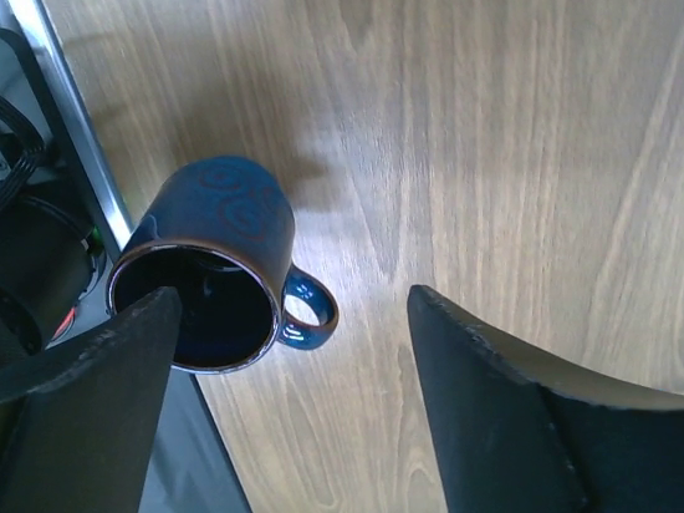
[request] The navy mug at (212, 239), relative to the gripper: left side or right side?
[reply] Left, that's it.
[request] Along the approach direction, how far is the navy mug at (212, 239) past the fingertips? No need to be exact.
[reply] I'd say 0.02 meters.
